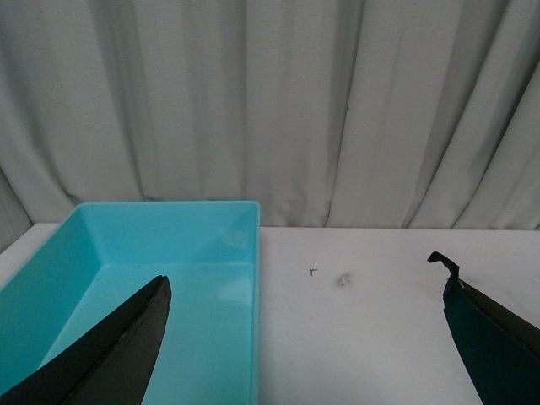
Compared with the jaws, the teal bin @ column 207, row 312 is off to the left.
The approach-axis offset between the TCP and the teal bin @ column 207, row 312 is 218 millimeters.
